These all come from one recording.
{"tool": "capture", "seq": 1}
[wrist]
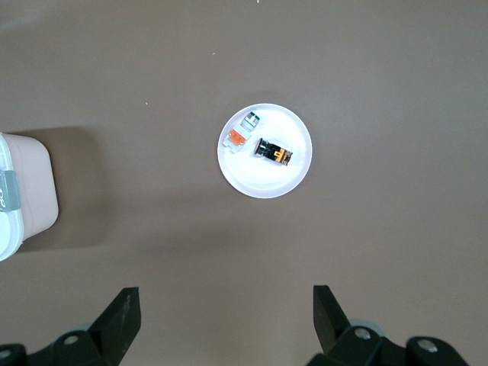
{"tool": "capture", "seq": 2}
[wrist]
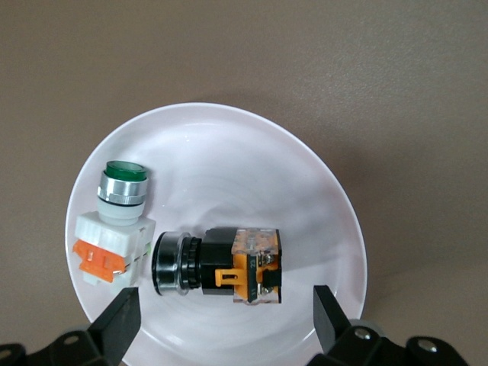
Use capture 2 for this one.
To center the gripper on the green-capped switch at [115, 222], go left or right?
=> left
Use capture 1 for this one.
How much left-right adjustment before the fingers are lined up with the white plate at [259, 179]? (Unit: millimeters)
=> right 43 millimetres
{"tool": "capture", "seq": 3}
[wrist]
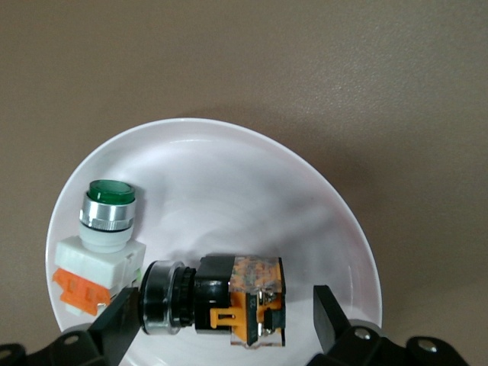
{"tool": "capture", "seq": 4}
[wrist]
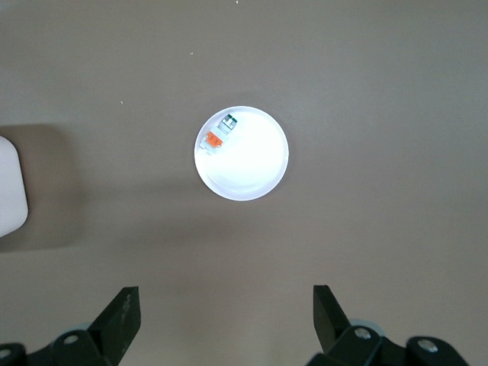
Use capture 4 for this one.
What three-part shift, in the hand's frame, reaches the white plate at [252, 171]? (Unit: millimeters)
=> right 28 millimetres, then up 35 millimetres, then forward 442 millimetres
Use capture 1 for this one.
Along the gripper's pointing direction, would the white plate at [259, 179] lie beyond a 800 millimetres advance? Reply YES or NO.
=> NO
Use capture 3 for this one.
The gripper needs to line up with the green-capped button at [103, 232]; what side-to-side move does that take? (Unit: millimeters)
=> left 63 millimetres
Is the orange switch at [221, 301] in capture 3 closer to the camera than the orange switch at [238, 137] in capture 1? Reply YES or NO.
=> YES
